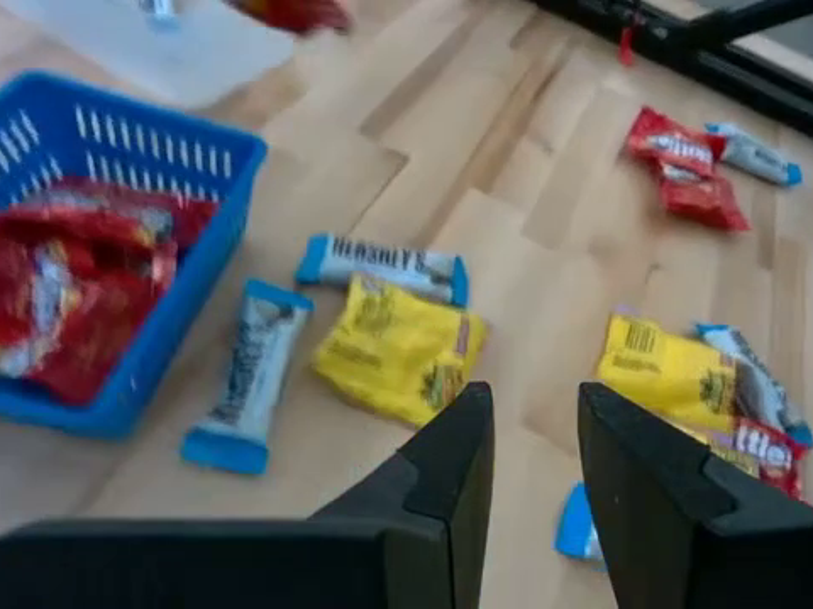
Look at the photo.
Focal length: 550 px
Operator: With this view, which vertical direction should the gripper go to line up with the blue basket @ <51, 129>?
Robot: up
Operator: Which horizontal direction does the yellow pack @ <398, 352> take toward the blue basket @ <51, 129> in this image, right or left?
Robot: left
Operator: The blue basket @ <51, 129> won't move. To reach it, does the yellow pack go up or down in the image?
Robot: up
